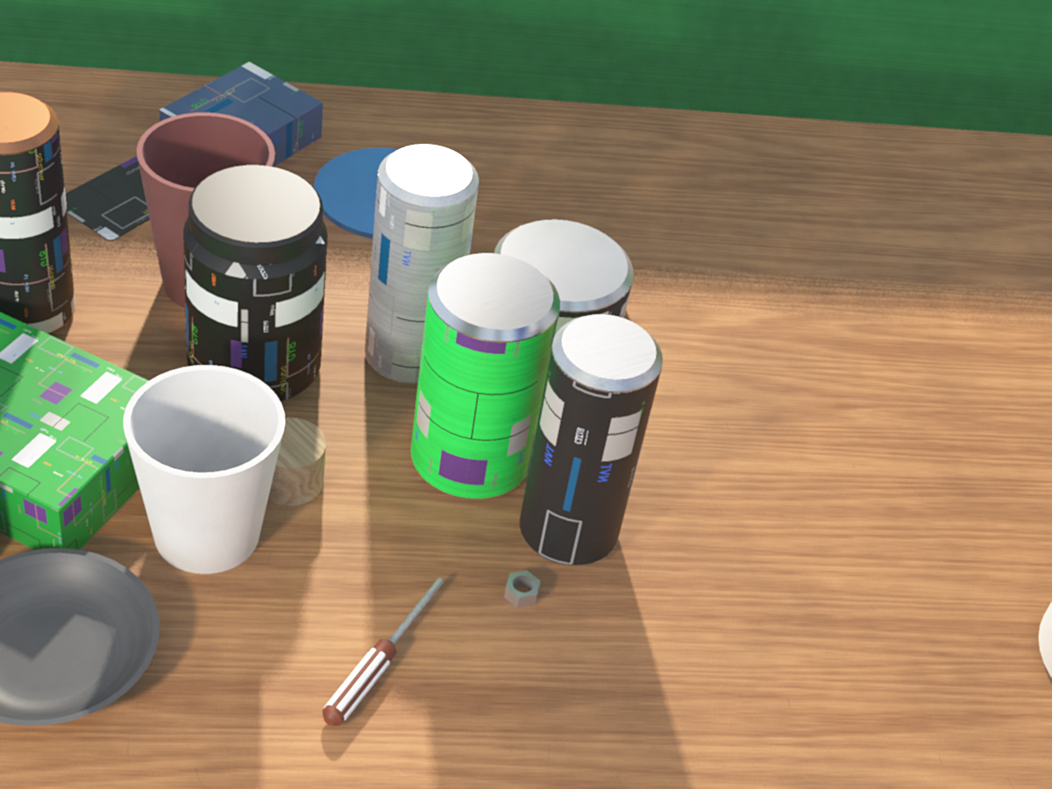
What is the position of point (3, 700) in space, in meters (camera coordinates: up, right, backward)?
(-0.138, -0.236, -0.711)

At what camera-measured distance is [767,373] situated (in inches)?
37.26

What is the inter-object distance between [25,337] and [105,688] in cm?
21.0

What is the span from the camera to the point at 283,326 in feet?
2.726

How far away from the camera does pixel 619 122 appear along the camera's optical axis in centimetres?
112.1

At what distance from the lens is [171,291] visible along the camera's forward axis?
0.919 m

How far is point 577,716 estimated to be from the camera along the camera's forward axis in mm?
751

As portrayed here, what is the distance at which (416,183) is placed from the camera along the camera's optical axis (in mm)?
815

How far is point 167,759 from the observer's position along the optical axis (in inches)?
27.79

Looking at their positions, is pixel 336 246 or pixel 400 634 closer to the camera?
pixel 400 634

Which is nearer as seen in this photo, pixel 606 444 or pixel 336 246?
pixel 606 444

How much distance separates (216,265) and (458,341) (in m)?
0.137

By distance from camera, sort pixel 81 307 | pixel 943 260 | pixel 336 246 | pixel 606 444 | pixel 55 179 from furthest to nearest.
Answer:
pixel 943 260, pixel 336 246, pixel 81 307, pixel 55 179, pixel 606 444

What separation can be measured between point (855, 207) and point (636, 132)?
162mm

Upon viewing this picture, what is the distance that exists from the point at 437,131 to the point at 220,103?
15.1 cm

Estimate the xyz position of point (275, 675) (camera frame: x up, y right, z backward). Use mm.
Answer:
(-133, -119, -746)

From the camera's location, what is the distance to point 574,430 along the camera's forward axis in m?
0.748

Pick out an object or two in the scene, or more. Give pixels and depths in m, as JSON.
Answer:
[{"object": "can", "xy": [414, 249], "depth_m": 0.828}, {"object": "cylinder", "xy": [298, 464], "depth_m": 0.806}]
